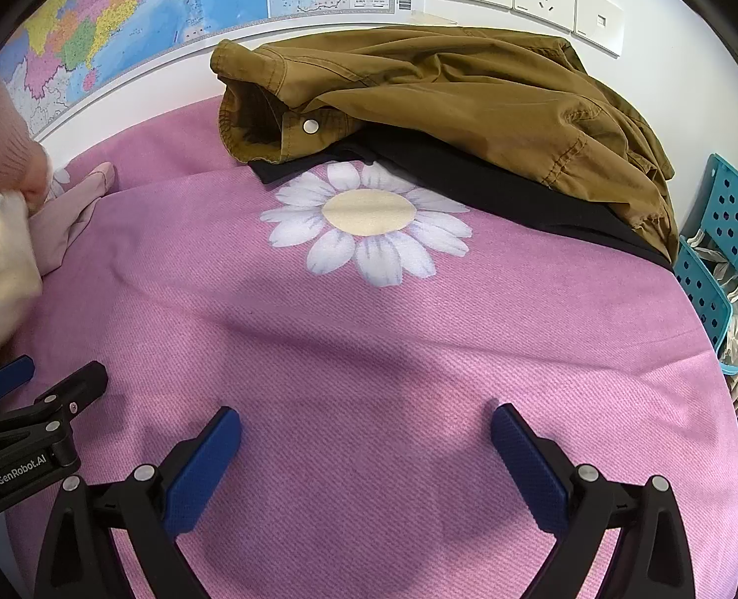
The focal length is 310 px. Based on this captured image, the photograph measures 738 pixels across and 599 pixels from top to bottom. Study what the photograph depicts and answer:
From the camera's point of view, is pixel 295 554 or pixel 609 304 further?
pixel 609 304

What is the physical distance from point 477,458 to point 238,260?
0.544 ft

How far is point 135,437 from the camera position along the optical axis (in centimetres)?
10.2

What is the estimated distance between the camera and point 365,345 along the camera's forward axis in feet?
0.43

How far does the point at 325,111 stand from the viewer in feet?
0.69

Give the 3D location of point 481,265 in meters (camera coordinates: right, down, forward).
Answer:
(0.066, -0.021, 0.171)

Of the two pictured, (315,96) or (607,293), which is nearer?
(607,293)

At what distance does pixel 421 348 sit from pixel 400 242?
0.259 feet

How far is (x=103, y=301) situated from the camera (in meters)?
0.16

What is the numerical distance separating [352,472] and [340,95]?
218 millimetres

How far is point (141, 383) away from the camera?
120 mm

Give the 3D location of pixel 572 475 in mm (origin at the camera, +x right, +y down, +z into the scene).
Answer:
(56, 46, 59)

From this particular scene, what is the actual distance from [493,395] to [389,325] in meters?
0.06

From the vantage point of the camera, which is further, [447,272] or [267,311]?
[447,272]

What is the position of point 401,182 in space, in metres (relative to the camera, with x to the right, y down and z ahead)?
(0.026, -0.094, 0.233)

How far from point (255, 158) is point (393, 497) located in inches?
11.32

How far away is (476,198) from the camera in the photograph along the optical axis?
0.20 metres

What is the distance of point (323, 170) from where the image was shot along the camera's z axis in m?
0.24

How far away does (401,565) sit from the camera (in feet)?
0.25

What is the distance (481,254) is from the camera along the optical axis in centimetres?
17.7

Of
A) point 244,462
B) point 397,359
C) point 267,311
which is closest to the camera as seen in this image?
point 244,462

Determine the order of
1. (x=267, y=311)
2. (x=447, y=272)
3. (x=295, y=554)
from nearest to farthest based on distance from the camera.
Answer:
1. (x=295, y=554)
2. (x=267, y=311)
3. (x=447, y=272)

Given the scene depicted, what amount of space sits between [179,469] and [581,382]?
0.16 metres
